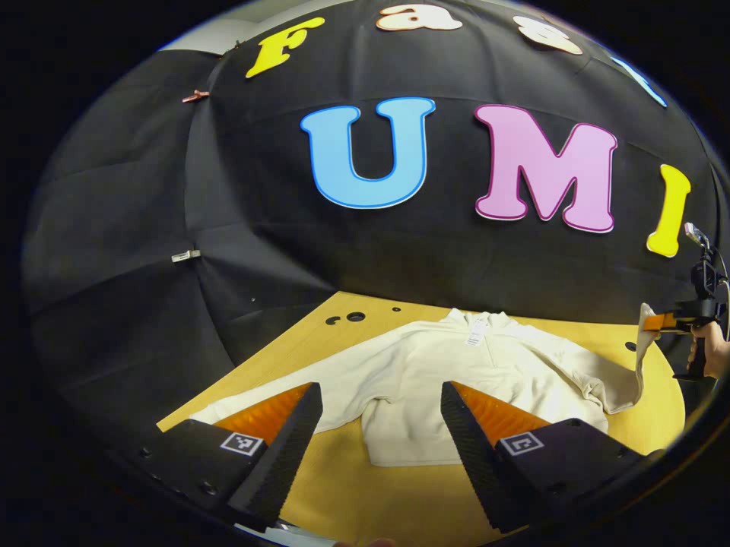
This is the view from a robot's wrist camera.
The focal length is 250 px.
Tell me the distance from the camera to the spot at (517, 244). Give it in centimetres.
around 48.9 centimetres
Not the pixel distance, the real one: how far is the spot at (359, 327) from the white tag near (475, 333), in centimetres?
around 30.0 centimetres
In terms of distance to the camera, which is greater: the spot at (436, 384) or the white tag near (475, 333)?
the white tag near (475, 333)
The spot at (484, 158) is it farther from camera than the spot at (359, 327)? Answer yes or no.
no
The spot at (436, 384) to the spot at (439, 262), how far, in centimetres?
around 34.8 centimetres
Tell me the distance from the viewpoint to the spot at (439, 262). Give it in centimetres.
around 60.4 centimetres
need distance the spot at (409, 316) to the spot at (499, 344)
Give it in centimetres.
around 26.8 centimetres
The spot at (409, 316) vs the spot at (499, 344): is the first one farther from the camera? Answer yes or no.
yes
